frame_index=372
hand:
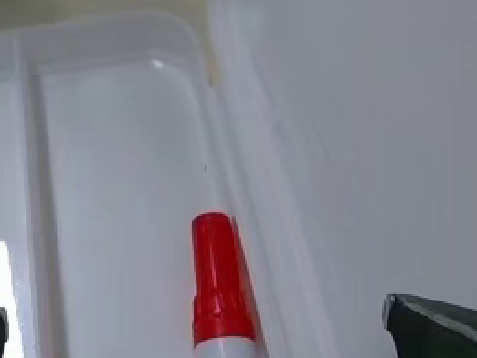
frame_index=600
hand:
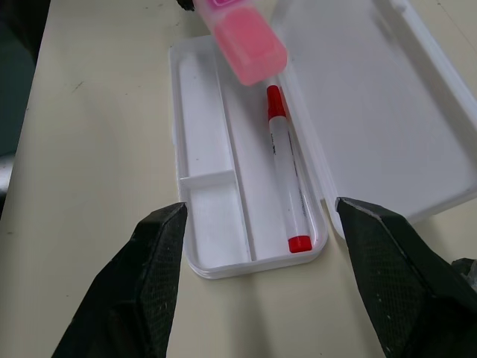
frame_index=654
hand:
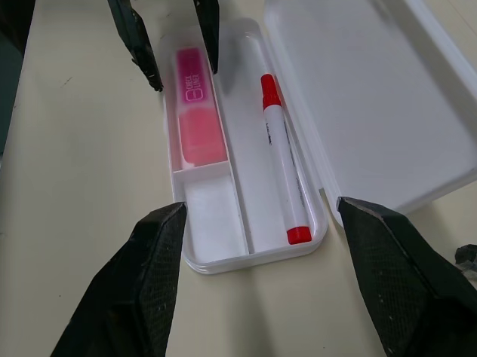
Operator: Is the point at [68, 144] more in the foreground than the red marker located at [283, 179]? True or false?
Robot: False.
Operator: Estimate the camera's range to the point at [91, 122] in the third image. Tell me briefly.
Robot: Estimated at 238 millimeters.
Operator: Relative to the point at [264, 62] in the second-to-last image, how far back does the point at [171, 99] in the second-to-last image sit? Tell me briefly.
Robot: About 106 millimeters further away.
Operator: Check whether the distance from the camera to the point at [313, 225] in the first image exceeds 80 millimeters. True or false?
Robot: True.
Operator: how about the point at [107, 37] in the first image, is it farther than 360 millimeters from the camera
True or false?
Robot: False.
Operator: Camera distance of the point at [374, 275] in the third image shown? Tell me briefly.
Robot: Roughly 78 millimeters.
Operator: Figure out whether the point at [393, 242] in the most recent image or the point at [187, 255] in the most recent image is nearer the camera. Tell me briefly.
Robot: The point at [393, 242] in the most recent image is nearer the lens.
